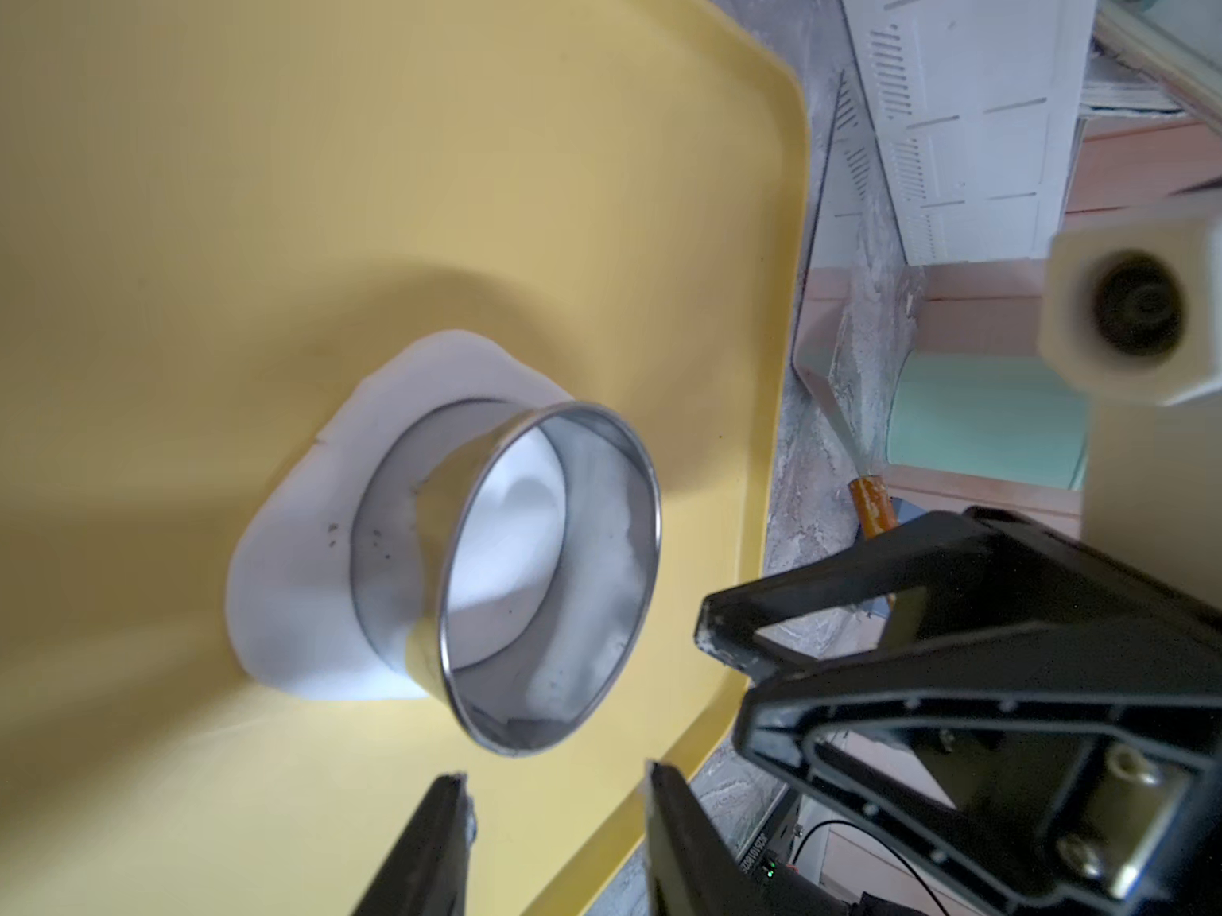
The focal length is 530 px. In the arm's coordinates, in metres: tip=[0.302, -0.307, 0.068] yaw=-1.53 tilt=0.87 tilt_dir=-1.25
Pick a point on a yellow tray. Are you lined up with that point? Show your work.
Yellow tray: pixel (149, 213)
Where the gripper would land, going straight down: (503, 752)
Error right in the picture ≈ -0.035 m
Error up in the picture ≈ 0.090 m
Picture right, in the arm's axes = (cos(yaw), sin(yaw)) = (cos(-1.53), sin(-1.53)) = (0.041, -0.999)
Picture up, in the arm's axes = (-sin(yaw), cos(yaw)) = (0.999, 0.041)
Move = error right * picture right + error up * picture up = -0.035 * (0.041, -0.999) + 0.090 * (0.999, 0.041) = (0.088, 0.039) m
Target = tip + move = (0.302, -0.307) + (0.088, 0.039) = (0.390, -0.268) m
Length of the move = sqrt(0.088^2 + 0.039^2) = 0.096 m
Lined up (within 0.02 m)? 0.096 >= 0.02, so no
